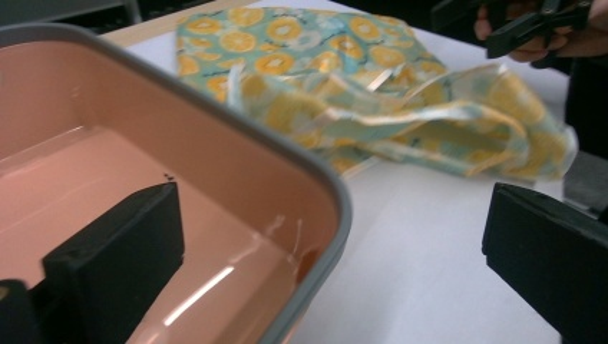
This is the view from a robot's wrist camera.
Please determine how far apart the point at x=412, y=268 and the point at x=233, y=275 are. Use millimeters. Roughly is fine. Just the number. 123
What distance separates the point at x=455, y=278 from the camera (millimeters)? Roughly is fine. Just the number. 215
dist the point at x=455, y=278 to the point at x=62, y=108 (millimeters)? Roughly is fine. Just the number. 327
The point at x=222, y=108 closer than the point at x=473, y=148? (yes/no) Yes.
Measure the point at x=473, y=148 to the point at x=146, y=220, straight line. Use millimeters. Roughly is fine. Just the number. 290
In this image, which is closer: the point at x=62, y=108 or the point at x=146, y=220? point at x=146, y=220
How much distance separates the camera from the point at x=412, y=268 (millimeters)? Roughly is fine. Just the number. 217
